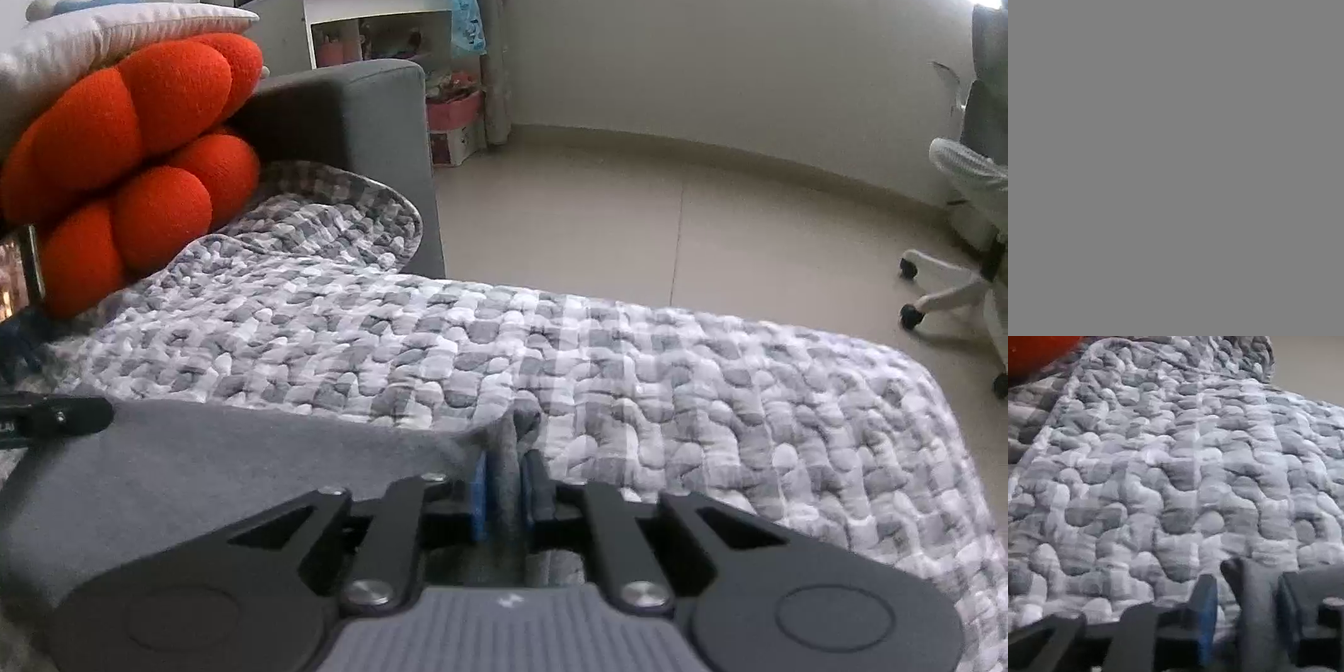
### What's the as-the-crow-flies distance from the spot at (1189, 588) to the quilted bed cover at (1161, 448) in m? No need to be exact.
0.09 m

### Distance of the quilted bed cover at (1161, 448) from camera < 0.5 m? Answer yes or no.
Yes

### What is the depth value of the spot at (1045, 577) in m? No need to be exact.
0.19 m

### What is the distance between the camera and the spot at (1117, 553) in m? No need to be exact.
0.20 m

